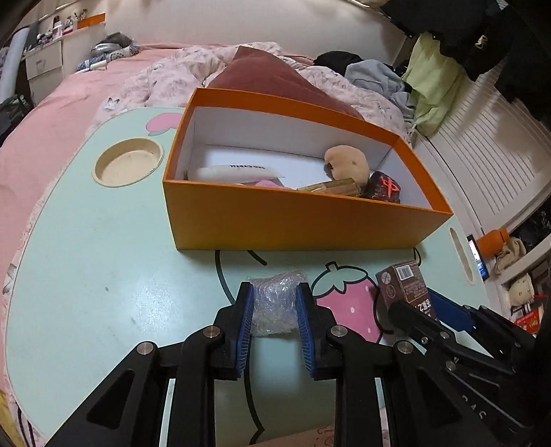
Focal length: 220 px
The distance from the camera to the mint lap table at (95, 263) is 11.9 cm.
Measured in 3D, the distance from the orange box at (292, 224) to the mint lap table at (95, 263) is 14.7 cm.
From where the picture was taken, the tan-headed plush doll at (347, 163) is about 22.4 cm away.
